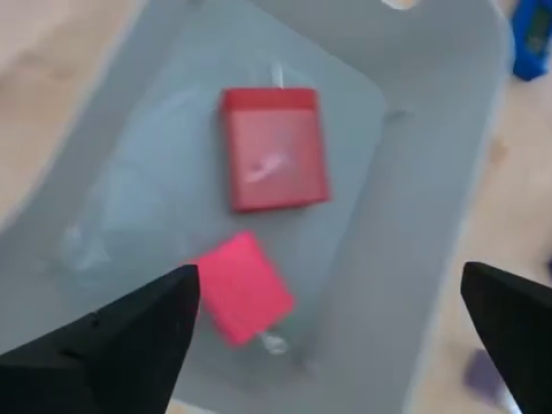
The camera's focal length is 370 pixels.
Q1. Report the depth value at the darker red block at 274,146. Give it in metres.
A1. 0.173 metres

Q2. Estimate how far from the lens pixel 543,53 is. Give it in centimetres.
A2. 25.4 centimetres

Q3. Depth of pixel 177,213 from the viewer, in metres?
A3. 0.183 metres

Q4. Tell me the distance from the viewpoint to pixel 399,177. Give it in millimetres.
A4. 183 millimetres

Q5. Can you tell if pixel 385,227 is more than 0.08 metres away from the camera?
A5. yes

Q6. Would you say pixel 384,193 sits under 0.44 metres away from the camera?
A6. yes

